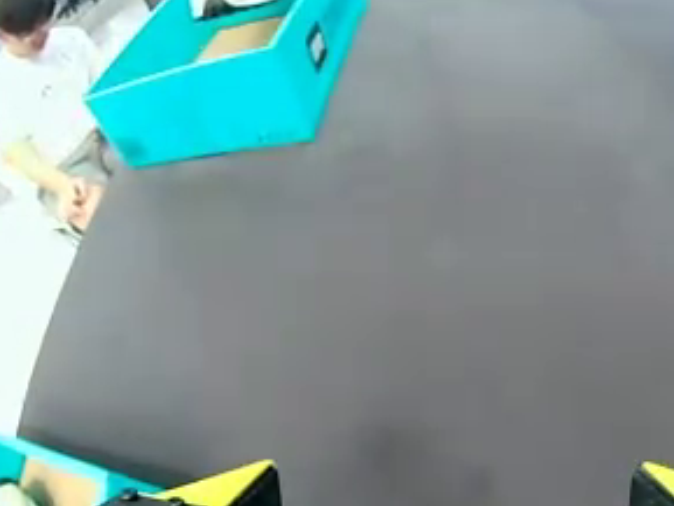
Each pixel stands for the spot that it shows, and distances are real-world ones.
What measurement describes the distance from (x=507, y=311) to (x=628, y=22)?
0.518 m

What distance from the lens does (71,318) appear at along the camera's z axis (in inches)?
21.86

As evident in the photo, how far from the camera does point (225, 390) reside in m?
0.430

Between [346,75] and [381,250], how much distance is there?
308mm

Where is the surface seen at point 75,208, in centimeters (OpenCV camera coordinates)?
(-70.2, -12.3, 117.8)

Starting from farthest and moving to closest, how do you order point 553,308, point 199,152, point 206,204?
point 199,152 > point 206,204 > point 553,308

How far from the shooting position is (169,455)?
41.0cm

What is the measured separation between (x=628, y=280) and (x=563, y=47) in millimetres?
370

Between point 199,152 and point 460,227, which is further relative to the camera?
point 199,152

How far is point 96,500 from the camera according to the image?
25.2cm

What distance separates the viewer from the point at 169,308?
50.7cm

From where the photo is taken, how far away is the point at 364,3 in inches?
29.95

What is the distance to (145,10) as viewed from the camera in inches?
149.00

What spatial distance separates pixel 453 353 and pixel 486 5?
57.1cm

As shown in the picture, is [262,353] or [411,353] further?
[262,353]

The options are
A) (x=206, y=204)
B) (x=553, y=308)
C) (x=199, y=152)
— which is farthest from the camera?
(x=199, y=152)

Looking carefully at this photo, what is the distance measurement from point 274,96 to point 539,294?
0.353 m

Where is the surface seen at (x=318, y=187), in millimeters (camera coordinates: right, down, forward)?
(-22, -71, 537)

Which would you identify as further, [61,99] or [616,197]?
[61,99]

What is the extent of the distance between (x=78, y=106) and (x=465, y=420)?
1583mm

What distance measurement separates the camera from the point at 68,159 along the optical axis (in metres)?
1.382

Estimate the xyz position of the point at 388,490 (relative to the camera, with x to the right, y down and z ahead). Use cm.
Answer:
(3.2, 17.6, 33.7)

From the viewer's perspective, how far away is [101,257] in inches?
23.50
